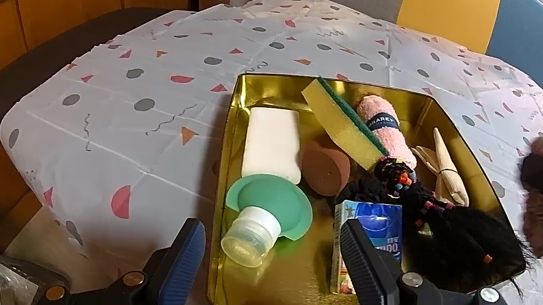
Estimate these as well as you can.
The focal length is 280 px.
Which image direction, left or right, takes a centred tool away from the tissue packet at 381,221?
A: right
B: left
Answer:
B
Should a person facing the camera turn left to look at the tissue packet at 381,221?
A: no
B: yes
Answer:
B
